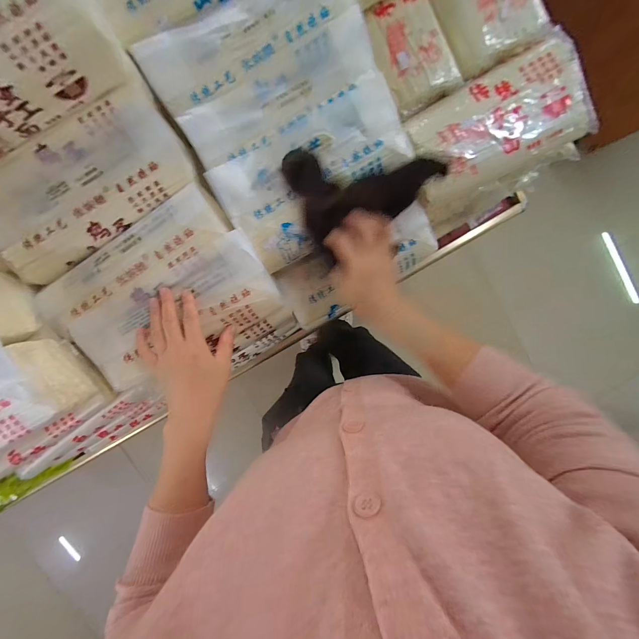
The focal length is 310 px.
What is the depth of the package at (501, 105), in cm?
43.3
